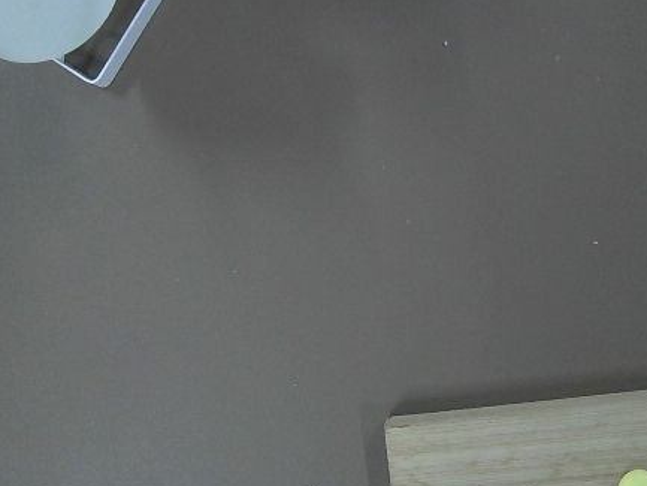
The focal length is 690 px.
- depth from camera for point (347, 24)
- The distance from the camera to point (347, 24) is 37.5 cm.
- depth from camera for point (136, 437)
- The distance from the camera to point (136, 437) is 40.2 cm.
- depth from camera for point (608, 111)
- The distance from the camera to point (608, 111) is 36.2 cm.
